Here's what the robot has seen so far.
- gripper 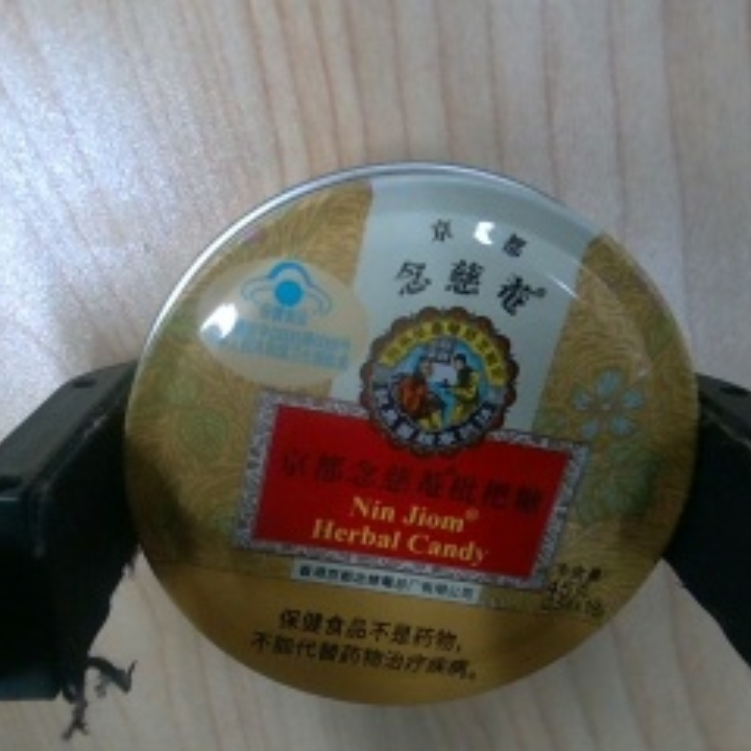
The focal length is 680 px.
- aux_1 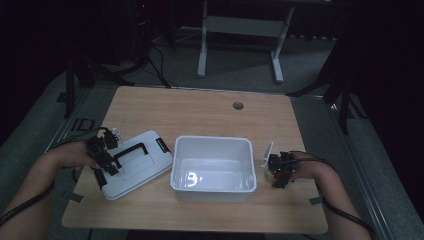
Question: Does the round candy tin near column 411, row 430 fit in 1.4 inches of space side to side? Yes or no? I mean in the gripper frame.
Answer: no

